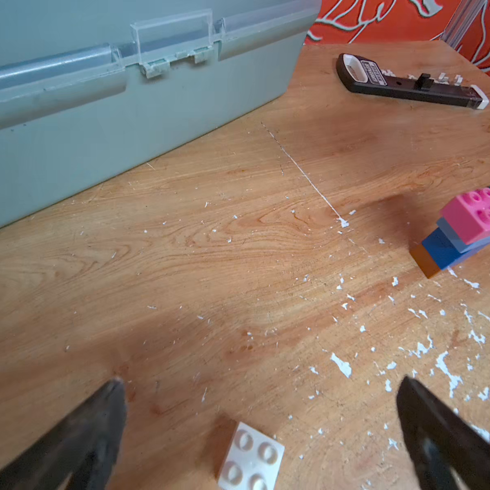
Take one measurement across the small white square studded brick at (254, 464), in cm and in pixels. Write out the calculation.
True size ≈ 3.3 cm
Edge pixels: (227, 454), (278, 473)
Size in the image = √((278 - 227)² + (473 - 454)²) = 54 px
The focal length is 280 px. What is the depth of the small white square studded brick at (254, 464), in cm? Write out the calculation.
Distance from the camera = focal length × true size / size in the image = 280 × 3.3 / 54 = 17.1 cm
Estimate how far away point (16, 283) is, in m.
0.216
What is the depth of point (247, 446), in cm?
16.8
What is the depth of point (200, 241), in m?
0.263
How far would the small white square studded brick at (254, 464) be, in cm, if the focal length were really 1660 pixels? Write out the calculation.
Distance from the camera = focal length × true size / size in the image = 1660 × 3.3 / 54 = 101.4 cm
